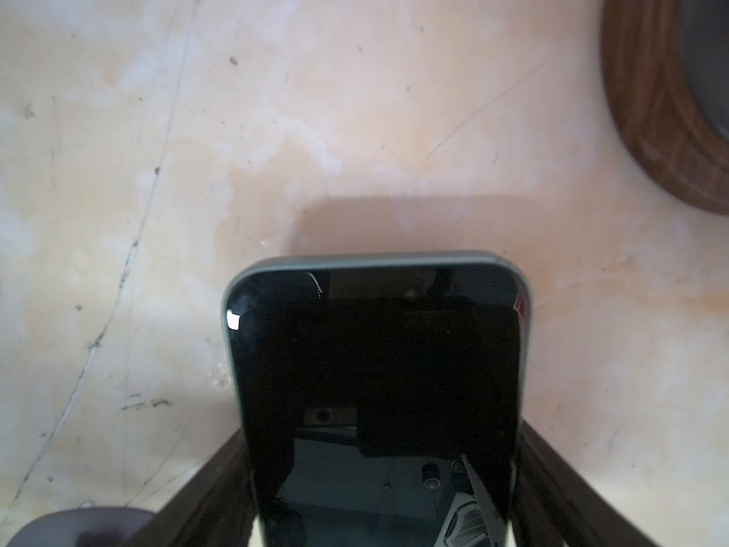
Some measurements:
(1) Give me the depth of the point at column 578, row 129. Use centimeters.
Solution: 8cm
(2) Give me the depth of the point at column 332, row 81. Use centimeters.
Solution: 8cm
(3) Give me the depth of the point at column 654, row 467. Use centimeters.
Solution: 10cm
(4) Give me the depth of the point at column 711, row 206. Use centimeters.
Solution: 8cm
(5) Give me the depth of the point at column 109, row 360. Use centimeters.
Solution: 10cm
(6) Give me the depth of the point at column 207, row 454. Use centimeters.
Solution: 10cm
